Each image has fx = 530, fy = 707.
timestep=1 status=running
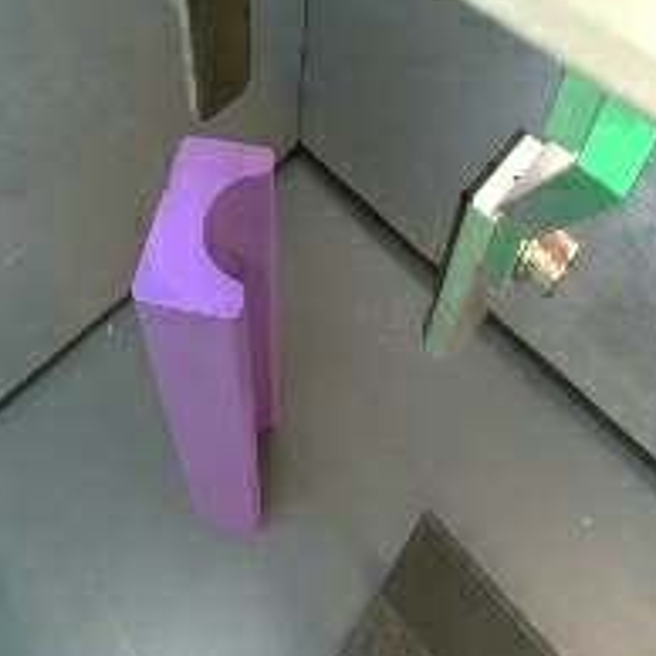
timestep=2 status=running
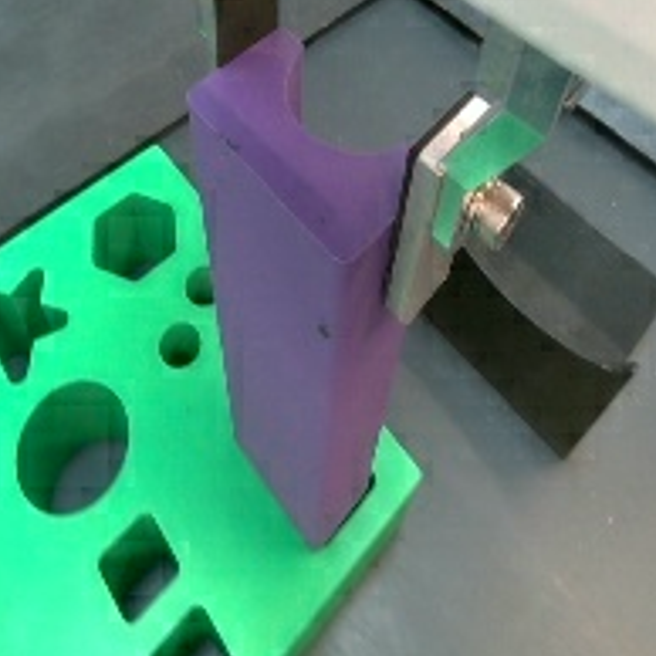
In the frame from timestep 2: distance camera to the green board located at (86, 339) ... 27 cm
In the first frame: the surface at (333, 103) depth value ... 39 cm
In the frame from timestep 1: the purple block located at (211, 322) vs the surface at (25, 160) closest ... the purple block located at (211, 322)
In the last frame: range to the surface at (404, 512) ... 27 cm
